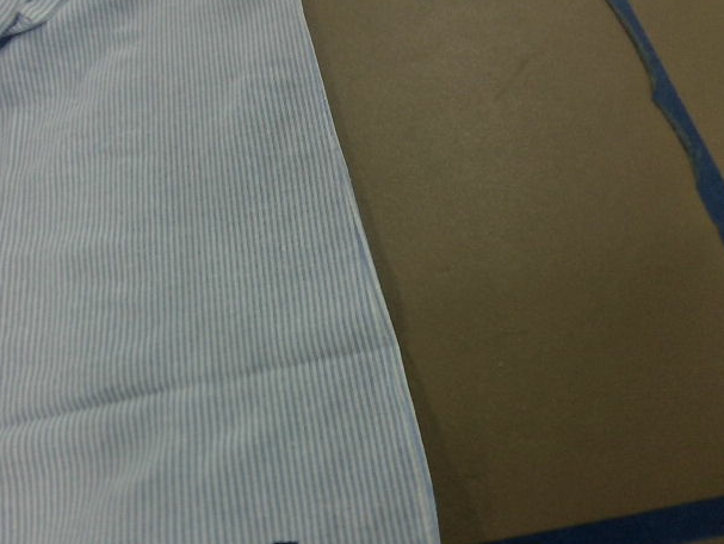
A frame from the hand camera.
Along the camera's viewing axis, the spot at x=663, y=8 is 22 centimeters out.
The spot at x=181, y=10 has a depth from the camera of 27 centimeters.
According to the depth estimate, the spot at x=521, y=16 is 23 centimeters from the camera.
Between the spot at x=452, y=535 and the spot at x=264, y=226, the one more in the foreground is the spot at x=452, y=535.
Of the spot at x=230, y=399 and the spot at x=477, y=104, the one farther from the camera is the spot at x=477, y=104.
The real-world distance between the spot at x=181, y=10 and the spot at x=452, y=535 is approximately 26 centimeters.
